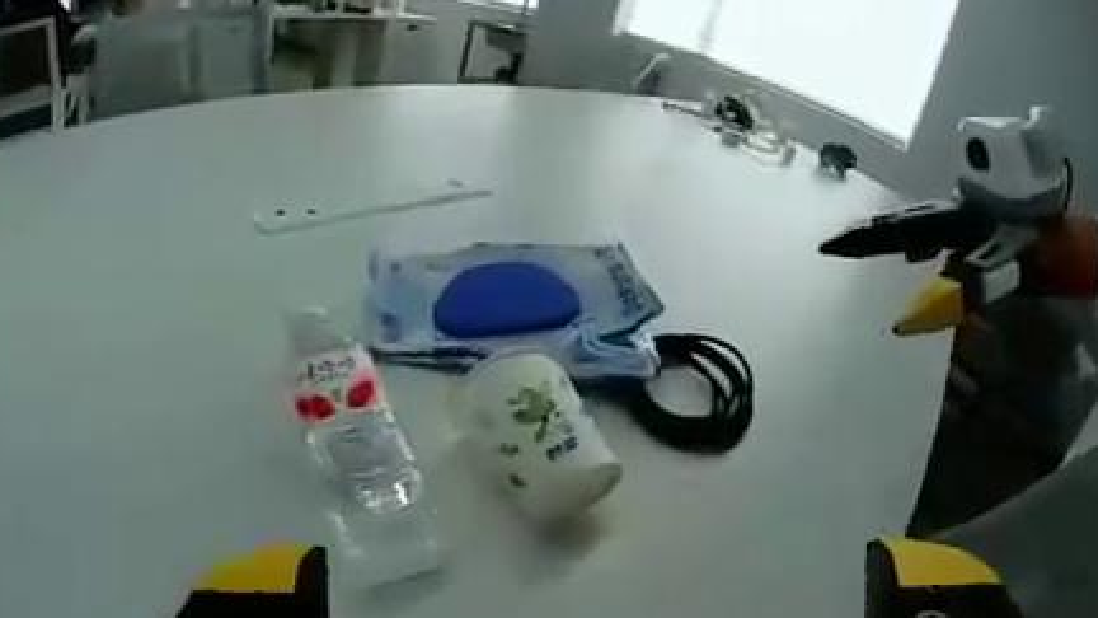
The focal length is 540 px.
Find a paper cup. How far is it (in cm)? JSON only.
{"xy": [524, 423], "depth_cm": 26.5}
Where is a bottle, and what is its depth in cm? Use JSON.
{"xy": [362, 448], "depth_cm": 22.5}
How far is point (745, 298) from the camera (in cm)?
57.8
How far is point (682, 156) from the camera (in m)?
1.086
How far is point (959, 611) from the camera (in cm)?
6.7
